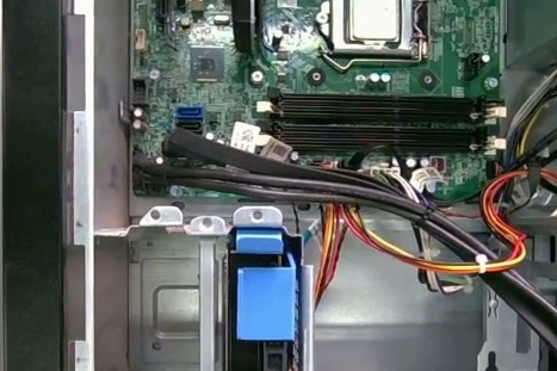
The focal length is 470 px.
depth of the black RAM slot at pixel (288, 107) About 300 mm
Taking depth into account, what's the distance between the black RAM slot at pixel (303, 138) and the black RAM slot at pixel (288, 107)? About 22 mm
